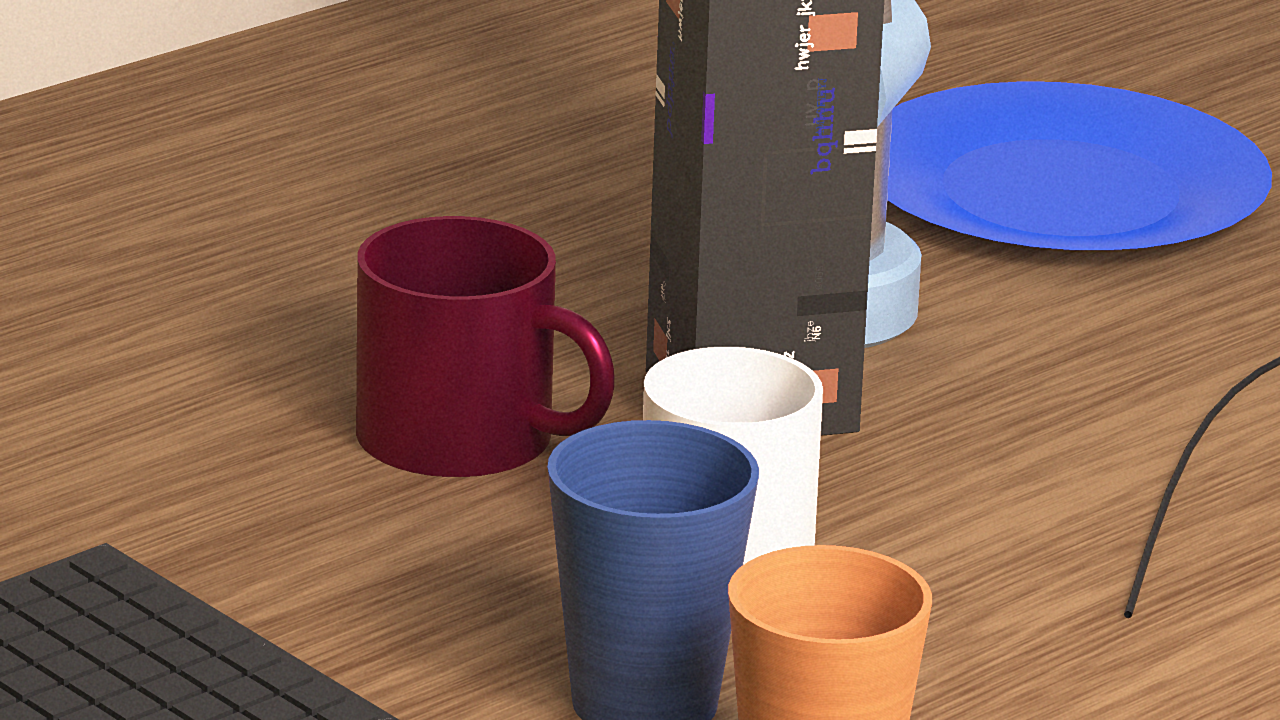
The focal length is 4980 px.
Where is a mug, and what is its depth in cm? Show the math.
Position in the image: (464, 348)
Opposite edges: (485, 218), (485, 474)
Apparent size = 474 - 218 = 256 px
Actual size ~ 11.2 cm
Distance from the camera = focal length * actual size / apparent size = 4980 * 11.2 / 256 = 217.9 cm
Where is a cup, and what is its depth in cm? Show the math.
Position in the image: (649, 564)
Opposite edges: (558, 570), (736, 570)
Apparent size = 736 - 558 = 178 px
Actual size ~ 6.6 cm
Distance from the camera = focal length * actual size / apparent size = 4980 * 6.6 / 178 = 184.7 cm
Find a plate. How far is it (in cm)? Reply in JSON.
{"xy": [1071, 166], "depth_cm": 234.7}
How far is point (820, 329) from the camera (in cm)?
207.2
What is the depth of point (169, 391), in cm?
211.3
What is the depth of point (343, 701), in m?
1.853
